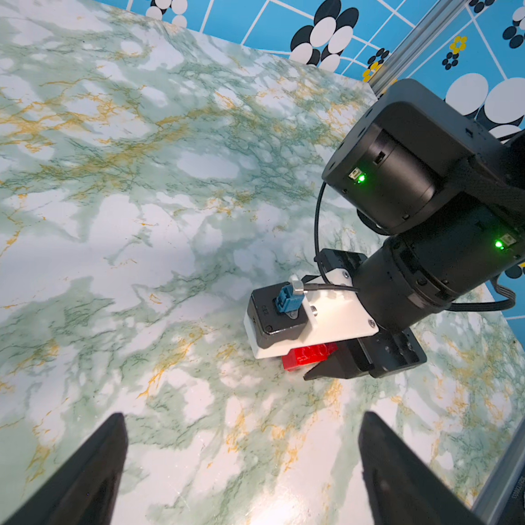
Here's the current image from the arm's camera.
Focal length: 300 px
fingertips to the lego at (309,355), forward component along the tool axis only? Roughly 12 centimeters.
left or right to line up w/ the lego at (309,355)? Right.
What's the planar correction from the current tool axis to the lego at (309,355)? Right: 6 centimeters; down: 9 centimeters.
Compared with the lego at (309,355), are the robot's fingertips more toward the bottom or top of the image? Bottom.
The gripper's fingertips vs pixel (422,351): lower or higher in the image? Lower.
